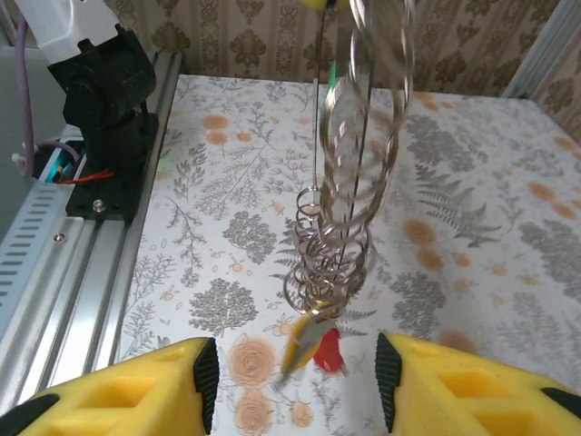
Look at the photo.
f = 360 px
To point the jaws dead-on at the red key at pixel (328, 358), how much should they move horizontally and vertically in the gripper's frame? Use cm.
3.1 centimeters right, 17.0 centimeters down
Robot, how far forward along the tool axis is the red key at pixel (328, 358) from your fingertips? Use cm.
15.8 centimeters
